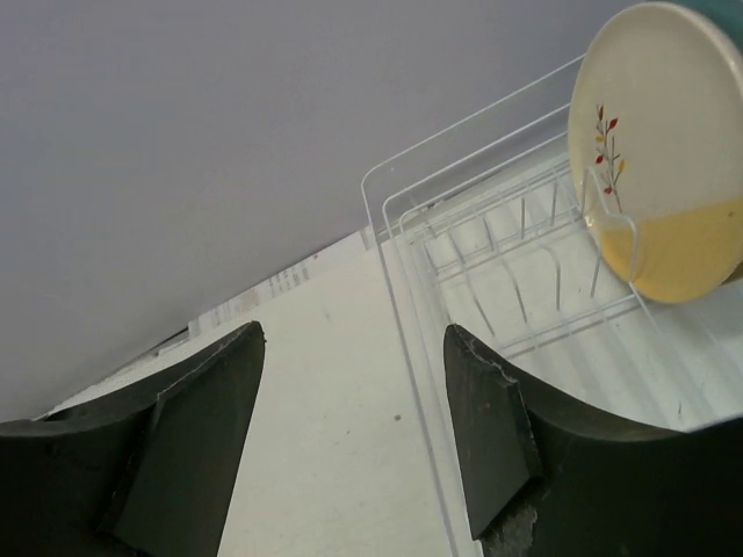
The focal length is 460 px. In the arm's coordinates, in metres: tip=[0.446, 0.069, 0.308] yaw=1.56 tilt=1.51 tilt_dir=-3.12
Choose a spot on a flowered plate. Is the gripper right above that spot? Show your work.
Flowered plate: at (656, 107)
Where the gripper would land: (541, 493)
Gap right in the image ≈ 0.151 m
Gap up in the image ≈ 0.204 m
Image right, in the arm's axes = (cos(yaw), sin(yaw)) = (cos(1.56), sin(1.56)) = (0.011, 1.000)
Image up, in the arm's axes = (-sin(yaw), cos(yaw)) = (-1.000, 0.011)
Move = gap right × image right + gap up × image up = 0.151 × (0.011, 1.000) + 0.204 × (-1.000, 0.011) = (-0.202, 0.153) m
New position = tip + move = (0.446, 0.069) + (-0.202, 0.153) = (0.244, 0.222) m
Distance to move = √((-0.202)² + 0.153²) = 0.253 m
Lined up (within 0.02 m)? 0.253 ≥ 0.02, so no
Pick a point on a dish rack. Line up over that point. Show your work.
Dish rack: at (489, 248)
Where the gripper would land: (541, 493)
Gap right in the image ≈ -0.004 m
Gap up in the image ≈ 0.243 m
Image right, in the arm's axes = (cos(yaw), sin(yaw)) = (cos(1.56), sin(1.56)) = (0.011, 1.000)
Image up, in the arm's axes = (-sin(yaw), cos(yaw)) = (-1.000, 0.011)
Move = gap right × image right + gap up × image up = -0.004 × (0.011, 1.000) + 0.243 × (-1.000, 0.011) = (-0.243, -0.001) m
New position = tip + move = (0.446, 0.069) + (-0.243, -0.001) = (0.203, 0.068) m
Distance to move = √((-0.243)² + (-0.001)²) = 0.243 m
Lined up to begin with (within 0.02 m)? 0.243 ≥ 0.02, so no
